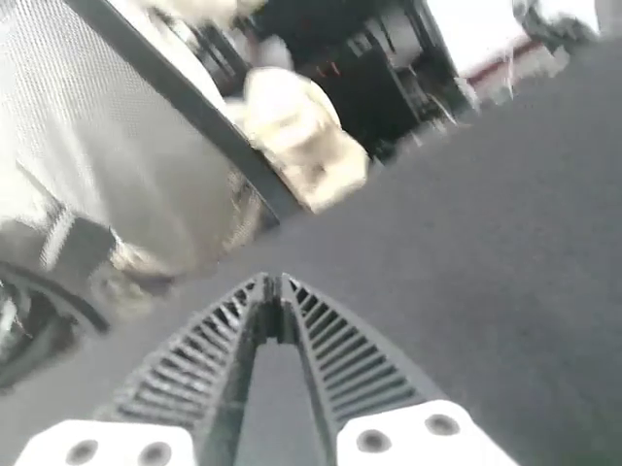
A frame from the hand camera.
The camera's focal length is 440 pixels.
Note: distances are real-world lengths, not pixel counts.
So how far is the point at (467,441) from the point at (269,356)? 0.151 meters
Can you tell me which is farther away, the point at (467,441) or the point at (494,372)? The point at (494,372)
Tell me by how much the point at (400,329) is farther from the camera than the point at (343,339). 0.081 meters
Estimate how far from the lens the point at (269,356) is. 0.214 meters
how far away is the point at (102,443) from the camera in this shot 0.071 meters
How far back from the lens is the point at (124,452)? 0.070 meters
Work out how far the point at (494,372) is from the point at (102,443). 0.122 meters
